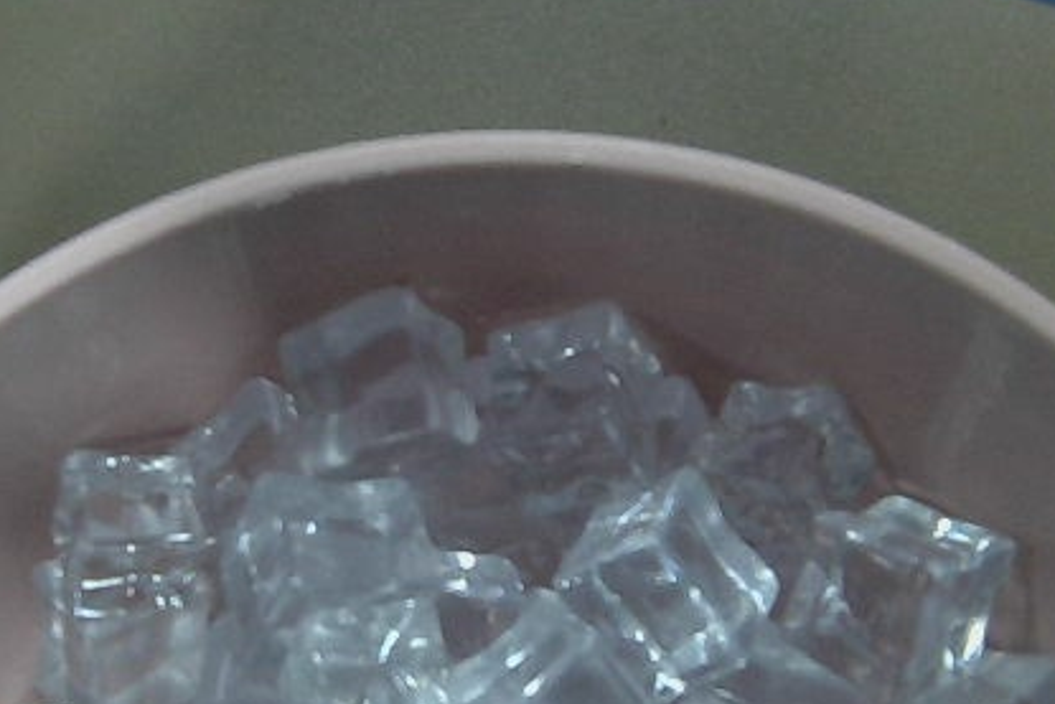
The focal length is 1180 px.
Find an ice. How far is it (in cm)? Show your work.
Pixel: (657, 573)
Endpoints: (608, 504), (725, 664)
Size in pixels = √((725 − 608)² + (664 − 504)²) = 198 px
Actual size ≈ 2.8 cm
Distance = focal length × actual size ÷ size in pixels = 1180 × 2.8 ÷ 198 = 16.7 cm
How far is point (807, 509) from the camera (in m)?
0.170
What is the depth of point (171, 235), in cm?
12.3
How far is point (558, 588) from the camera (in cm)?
16.7
